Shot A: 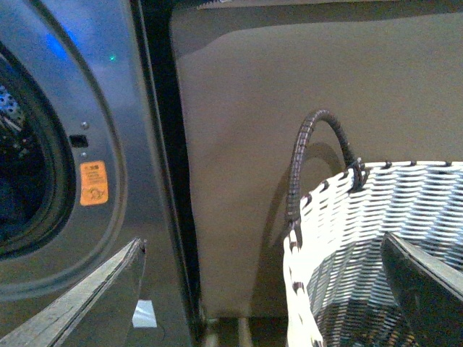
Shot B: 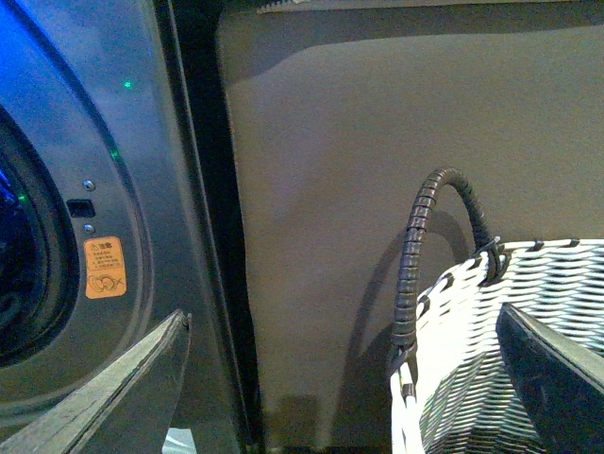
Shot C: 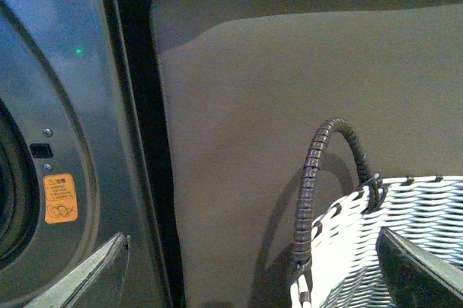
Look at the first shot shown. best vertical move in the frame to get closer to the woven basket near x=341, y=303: down
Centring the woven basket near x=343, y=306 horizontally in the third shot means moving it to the left.
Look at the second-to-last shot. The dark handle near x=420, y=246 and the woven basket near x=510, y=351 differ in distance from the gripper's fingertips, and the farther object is the dark handle.
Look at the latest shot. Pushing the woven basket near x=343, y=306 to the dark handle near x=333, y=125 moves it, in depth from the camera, closer
